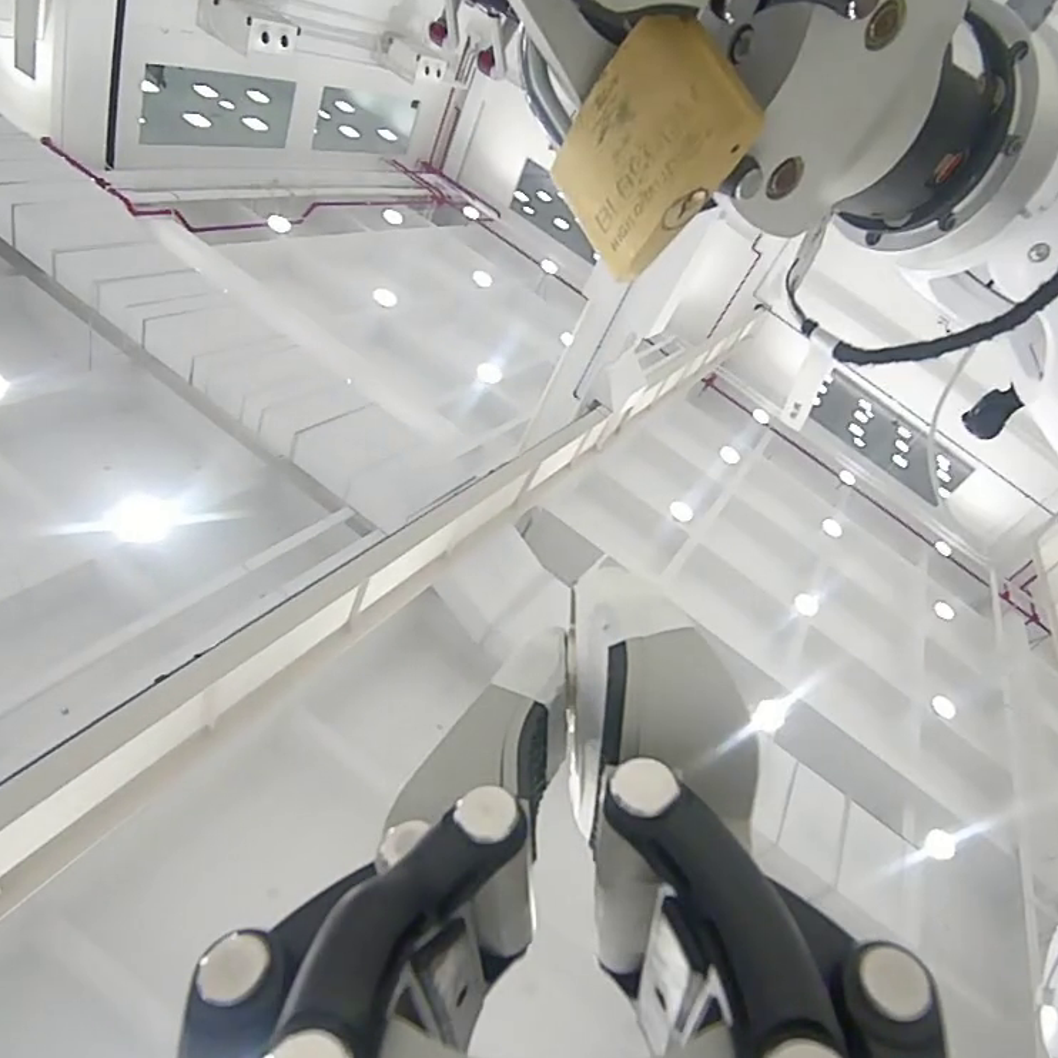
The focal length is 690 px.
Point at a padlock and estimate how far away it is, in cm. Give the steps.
Position in the image: (653, 146)
Edges: (579, 220), (722, 53)
Apparent size = √((722 - 579)² + (220 - 53)²) = 220 px
Real size ≈ 4.1 cm
Distance = focal length · real size / apparent size = 690 · 4.1 / 220 = 12.9 cm
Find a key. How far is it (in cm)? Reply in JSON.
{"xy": [572, 680], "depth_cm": 11.7}
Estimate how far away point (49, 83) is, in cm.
338.0
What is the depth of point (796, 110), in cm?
15.0
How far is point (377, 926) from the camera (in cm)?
7.3
